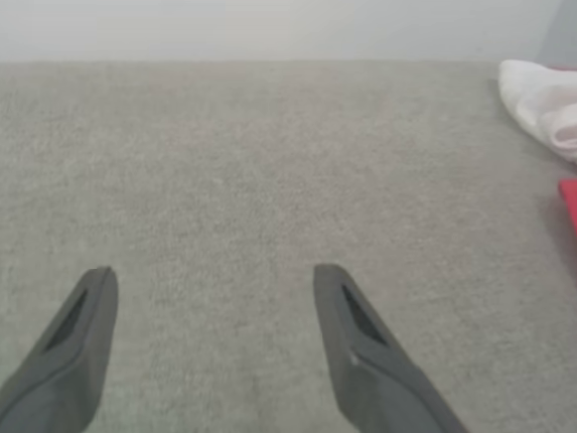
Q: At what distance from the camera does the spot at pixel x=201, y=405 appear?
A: 134 millimeters.
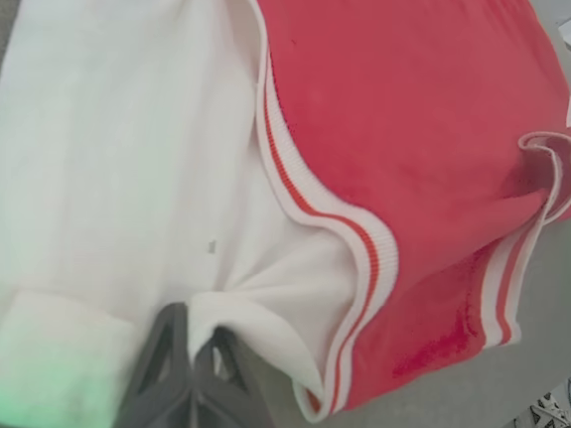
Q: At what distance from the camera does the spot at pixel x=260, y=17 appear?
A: 146 millimeters.
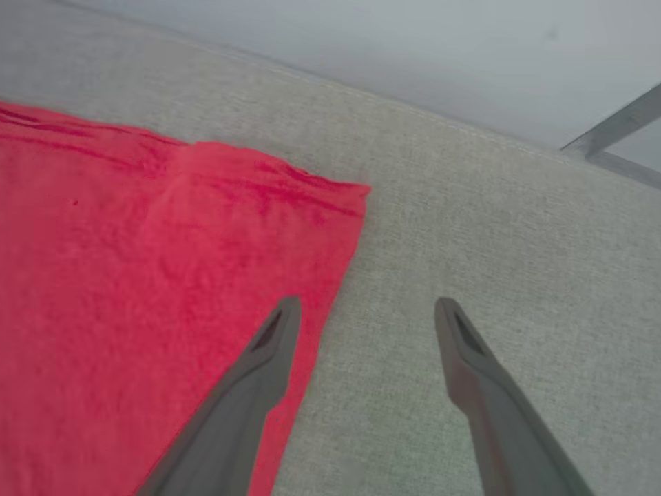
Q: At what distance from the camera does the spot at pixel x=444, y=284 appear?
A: 189 millimeters.
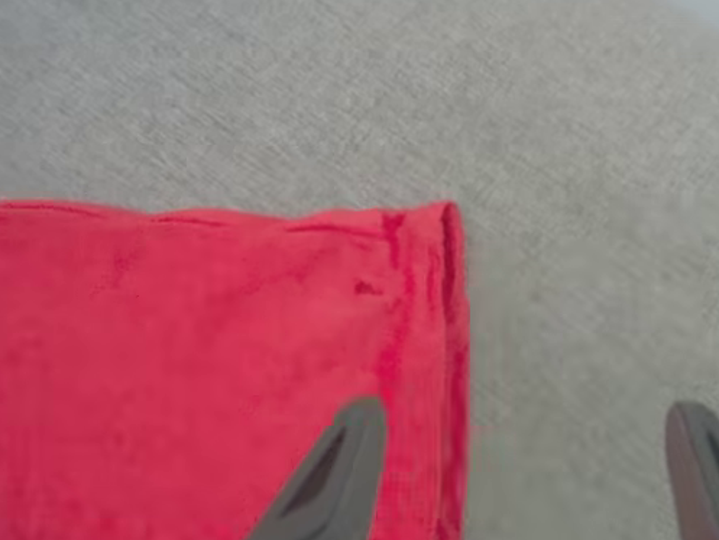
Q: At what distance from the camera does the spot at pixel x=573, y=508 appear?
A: 200 millimeters.
